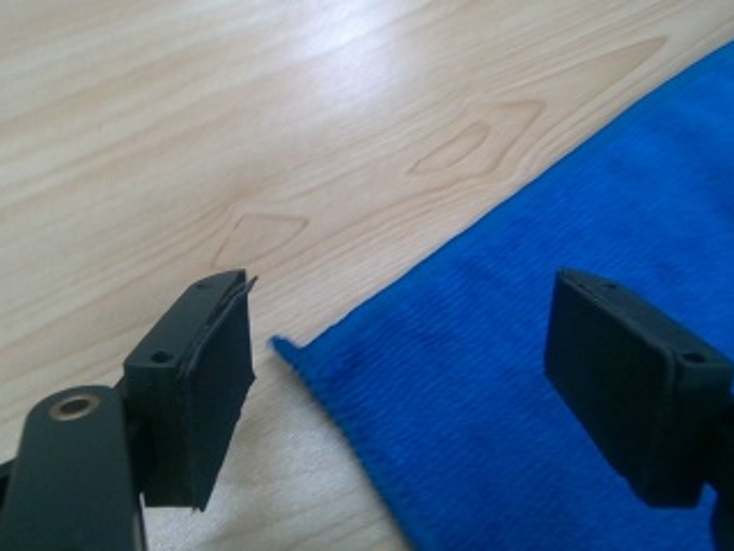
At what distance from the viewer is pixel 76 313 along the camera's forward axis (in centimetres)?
13.0

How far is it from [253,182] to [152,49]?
76mm

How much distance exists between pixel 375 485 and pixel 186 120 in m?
0.13

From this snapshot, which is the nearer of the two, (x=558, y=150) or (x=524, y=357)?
(x=524, y=357)

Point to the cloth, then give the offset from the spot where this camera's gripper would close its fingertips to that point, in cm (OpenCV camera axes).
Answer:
[606, 196], offset (7.2, -3.3, 4.9)

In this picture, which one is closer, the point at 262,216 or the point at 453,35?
the point at 262,216

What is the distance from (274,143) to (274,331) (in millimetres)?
67

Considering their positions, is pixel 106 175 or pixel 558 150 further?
pixel 558 150

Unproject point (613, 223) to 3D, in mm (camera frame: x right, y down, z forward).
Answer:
(76, -16, 157)

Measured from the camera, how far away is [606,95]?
18.8 cm

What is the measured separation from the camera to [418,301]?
0.14 meters

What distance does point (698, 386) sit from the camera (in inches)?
2.65

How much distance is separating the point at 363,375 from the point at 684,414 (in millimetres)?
74

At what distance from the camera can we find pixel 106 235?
0.467 ft

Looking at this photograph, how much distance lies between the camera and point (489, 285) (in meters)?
0.14

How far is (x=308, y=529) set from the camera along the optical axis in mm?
110

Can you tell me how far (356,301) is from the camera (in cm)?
13.9

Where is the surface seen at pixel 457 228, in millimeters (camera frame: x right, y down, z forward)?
(27, -14, 153)
